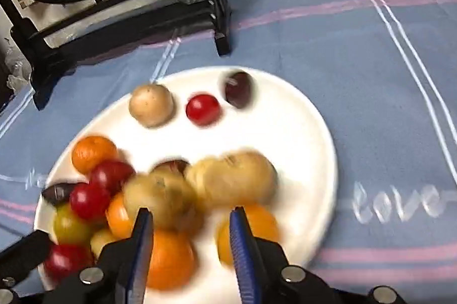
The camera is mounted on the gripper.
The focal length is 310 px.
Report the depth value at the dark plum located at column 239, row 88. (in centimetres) 27.1 cm, roughly.
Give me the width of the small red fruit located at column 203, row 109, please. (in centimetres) 3.1 cm wide.
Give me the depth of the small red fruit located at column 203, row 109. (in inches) I'd estimate 10.9 in.
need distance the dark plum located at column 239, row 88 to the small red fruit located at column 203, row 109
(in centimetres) About 3.8 cm apart.
